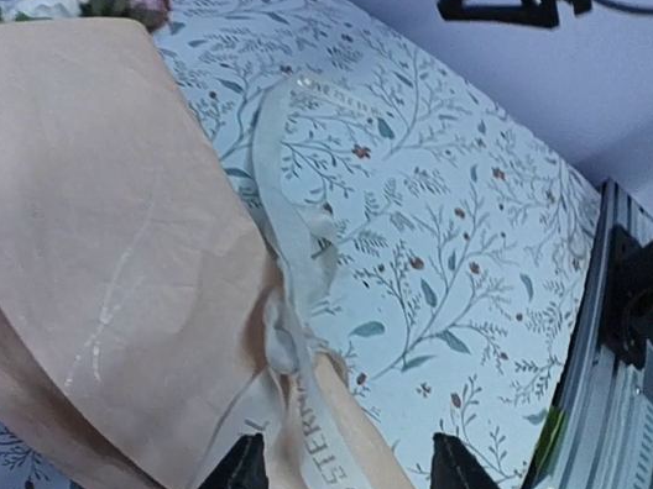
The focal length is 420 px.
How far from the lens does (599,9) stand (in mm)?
403

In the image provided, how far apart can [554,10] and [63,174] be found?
0.296 m

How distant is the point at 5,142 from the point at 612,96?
2.101 ft

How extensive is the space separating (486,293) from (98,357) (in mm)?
281

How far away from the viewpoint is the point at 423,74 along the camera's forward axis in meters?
0.490

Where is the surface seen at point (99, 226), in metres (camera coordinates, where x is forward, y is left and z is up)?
(0.185, 0.110, 0.009)

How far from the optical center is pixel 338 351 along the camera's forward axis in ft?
0.842

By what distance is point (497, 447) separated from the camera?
0.251 m

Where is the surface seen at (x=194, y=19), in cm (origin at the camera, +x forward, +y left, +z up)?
(41.2, 15.0, 25.2)

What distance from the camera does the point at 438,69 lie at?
51.0 cm

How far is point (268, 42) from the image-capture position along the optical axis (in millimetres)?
425

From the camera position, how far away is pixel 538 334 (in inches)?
12.53

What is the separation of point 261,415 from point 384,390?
101 mm

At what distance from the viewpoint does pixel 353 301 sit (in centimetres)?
28.2

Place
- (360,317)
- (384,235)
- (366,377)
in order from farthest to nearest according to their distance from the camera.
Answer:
1. (384,235)
2. (360,317)
3. (366,377)

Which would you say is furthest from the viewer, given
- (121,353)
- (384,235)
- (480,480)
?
(384,235)

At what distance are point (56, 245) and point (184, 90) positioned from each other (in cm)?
22.3

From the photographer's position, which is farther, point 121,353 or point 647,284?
point 647,284

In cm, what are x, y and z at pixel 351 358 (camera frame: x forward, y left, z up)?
(25.9, -1.6, -7.2)

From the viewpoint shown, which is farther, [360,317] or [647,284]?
[647,284]

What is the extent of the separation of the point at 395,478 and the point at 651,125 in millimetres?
568

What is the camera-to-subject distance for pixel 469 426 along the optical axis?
25.5 centimetres

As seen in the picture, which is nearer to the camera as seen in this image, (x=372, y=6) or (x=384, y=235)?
(x=384, y=235)
